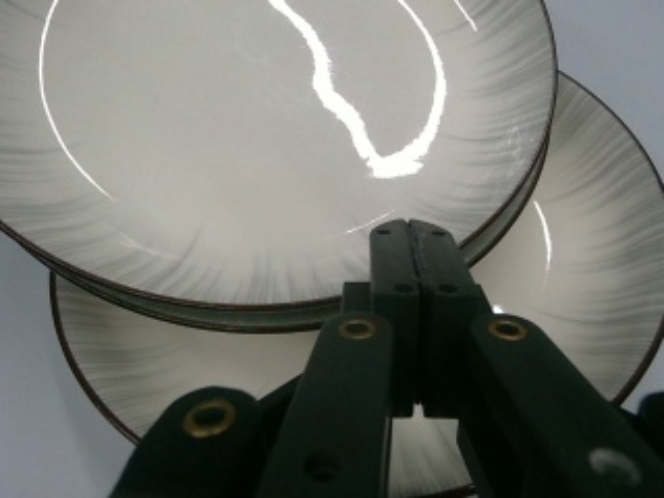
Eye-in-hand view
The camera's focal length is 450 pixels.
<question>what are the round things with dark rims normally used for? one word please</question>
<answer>eating</answer>
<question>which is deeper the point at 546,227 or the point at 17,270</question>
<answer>the point at 17,270</answer>
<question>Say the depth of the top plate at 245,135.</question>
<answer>6.8 inches</answer>
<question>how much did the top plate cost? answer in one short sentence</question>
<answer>i can't tell its price from the photo.</answer>
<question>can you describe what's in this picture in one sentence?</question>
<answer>a dark robot gripper is in front of some overlapping pale plates with dark rims and grey streaks, on a light surface.</answer>
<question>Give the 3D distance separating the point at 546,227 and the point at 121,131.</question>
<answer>5.9 inches</answer>
